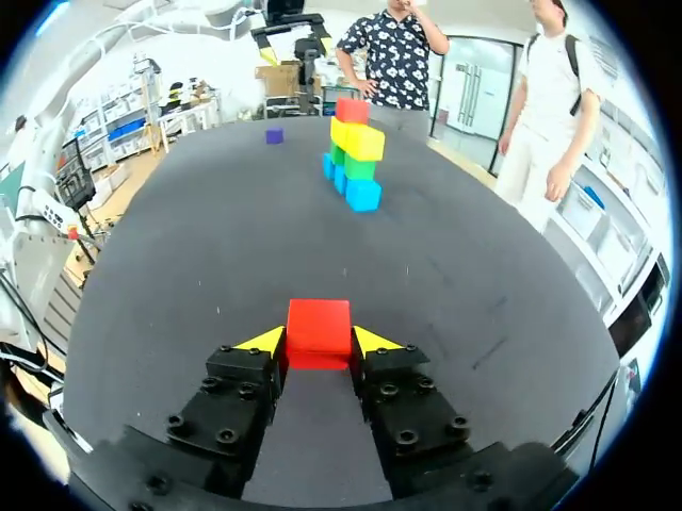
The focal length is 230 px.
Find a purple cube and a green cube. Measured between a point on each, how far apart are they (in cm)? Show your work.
Purple cube: at (273, 135), depth ≈ 43.1 cm
Green cube: at (360, 170), depth ≈ 24.1 cm
Difference across the image ≈ 21.7 cm
Depth difference = 43.1 - 24.1 = 19.0 cm
Straight-line distance = sqrt(difference across the image^2 + depth difference^2) = sqrt(21.7^2 + 19.0^2) = 28.8 cm
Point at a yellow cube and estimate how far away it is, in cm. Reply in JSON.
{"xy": [366, 143], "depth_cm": 21.3}
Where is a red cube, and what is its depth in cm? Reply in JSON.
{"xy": [318, 324], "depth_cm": 10.0}
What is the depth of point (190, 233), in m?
0.217
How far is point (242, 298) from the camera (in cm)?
16.4
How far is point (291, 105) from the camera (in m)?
2.890
